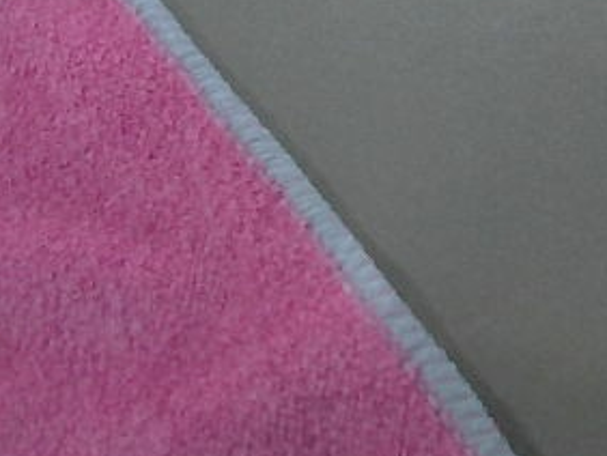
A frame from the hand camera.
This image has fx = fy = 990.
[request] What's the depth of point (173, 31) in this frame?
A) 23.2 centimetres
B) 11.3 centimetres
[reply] A) 23.2 centimetres
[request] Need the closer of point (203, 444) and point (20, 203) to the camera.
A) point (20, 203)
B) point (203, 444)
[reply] B) point (203, 444)
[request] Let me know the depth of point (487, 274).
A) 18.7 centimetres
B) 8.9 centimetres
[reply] A) 18.7 centimetres
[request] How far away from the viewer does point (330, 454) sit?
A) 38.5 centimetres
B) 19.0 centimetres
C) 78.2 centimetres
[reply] B) 19.0 centimetres
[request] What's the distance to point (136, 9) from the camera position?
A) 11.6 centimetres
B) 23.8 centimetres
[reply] B) 23.8 centimetres
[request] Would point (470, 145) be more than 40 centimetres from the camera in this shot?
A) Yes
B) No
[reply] B) No
